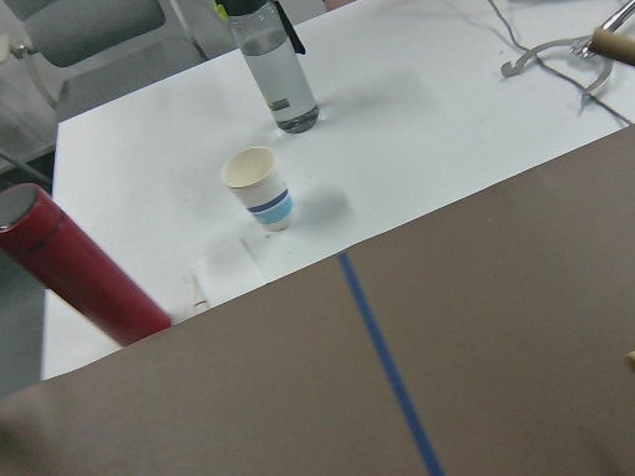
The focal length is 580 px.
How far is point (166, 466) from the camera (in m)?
0.46
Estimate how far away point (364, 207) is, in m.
0.73
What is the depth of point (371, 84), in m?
0.91
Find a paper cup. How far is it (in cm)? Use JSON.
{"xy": [259, 185], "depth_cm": 70.1}
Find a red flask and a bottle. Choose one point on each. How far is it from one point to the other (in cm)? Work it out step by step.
Red flask: at (70, 264), depth ≈ 54.7 cm
Bottle: at (272, 51), depth ≈ 77.7 cm
Difference across the image ≈ 31.7 cm
Depth difference = 77.7 − 54.7 = 23.0 cm
Straight-line distance = √(difference across the image² + depth difference²) = √(31.7² + 23.0²) = 39.2 cm
